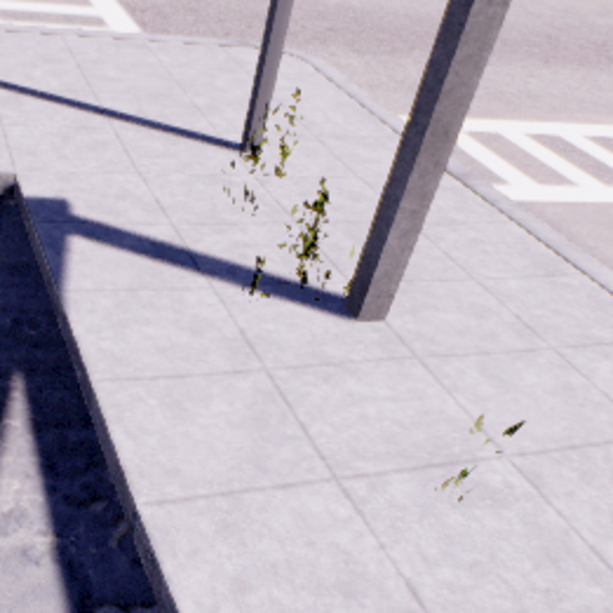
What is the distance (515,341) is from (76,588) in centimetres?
401

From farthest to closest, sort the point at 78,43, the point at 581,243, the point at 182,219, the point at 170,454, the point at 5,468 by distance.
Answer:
the point at 78,43
the point at 581,243
the point at 182,219
the point at 5,468
the point at 170,454

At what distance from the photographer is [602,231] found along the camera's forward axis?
9.88 metres

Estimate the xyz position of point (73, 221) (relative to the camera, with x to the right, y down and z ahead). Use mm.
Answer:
(-2066, -749, 6579)

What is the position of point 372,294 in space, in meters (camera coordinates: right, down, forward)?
(0.45, -0.05, 6.14)

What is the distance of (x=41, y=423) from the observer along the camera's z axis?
5.28 meters

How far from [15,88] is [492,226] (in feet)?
18.8

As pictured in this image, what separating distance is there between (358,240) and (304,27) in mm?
9937

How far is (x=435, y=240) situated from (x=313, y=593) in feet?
15.7

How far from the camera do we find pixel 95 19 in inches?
542

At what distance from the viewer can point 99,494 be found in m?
4.91

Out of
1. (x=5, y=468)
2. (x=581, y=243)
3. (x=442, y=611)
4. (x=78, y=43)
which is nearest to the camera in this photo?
(x=442, y=611)

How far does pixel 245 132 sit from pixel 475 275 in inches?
123

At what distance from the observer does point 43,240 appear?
20.3ft

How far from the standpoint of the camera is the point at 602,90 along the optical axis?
16.1 m

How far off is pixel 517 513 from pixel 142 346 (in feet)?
8.60

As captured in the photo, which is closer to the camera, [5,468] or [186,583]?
[186,583]

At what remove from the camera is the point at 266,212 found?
25.1 feet

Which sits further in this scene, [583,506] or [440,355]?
[440,355]

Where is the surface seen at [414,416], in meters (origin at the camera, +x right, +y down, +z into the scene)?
(0.69, 0.77, 5.31)

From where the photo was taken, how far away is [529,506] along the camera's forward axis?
15.8 ft

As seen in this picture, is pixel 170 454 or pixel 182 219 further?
pixel 182 219

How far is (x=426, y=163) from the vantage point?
5669mm
